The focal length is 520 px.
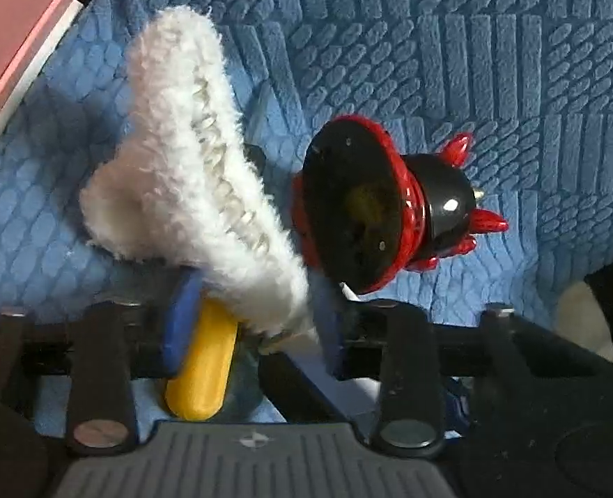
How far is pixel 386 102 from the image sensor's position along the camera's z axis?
25.3 cm

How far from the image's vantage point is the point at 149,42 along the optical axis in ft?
0.415

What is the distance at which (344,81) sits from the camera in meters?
0.244

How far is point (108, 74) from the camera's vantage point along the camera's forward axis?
0.668ft

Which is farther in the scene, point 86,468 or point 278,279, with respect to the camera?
point 278,279

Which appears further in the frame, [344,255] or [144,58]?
[344,255]

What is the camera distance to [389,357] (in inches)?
3.46

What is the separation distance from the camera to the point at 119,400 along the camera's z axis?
71 mm

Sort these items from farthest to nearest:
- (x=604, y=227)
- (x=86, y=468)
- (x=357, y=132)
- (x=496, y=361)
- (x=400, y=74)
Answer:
(x=604, y=227) > (x=400, y=74) > (x=357, y=132) > (x=496, y=361) > (x=86, y=468)

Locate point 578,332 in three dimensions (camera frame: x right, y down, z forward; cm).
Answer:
(19.5, 6.7, 33.9)

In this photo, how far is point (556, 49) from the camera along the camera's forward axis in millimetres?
214

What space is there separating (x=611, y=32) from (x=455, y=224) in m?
0.119

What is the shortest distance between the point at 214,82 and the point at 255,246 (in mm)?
49

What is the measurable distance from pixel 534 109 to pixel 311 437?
0.230m

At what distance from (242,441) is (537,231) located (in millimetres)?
298

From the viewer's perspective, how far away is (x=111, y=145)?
7.68 inches

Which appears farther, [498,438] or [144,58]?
[144,58]

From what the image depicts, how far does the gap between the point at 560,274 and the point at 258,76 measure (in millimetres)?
250

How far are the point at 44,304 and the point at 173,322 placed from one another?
7.7cm

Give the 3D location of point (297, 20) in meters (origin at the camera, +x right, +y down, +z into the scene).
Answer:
(-0.003, -0.102, 0.220)

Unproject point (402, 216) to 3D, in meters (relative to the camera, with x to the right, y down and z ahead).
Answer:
(0.034, -0.011, 0.186)

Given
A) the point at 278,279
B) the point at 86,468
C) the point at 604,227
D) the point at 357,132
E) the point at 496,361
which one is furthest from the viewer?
the point at 604,227

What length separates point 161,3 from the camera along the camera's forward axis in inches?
8.11
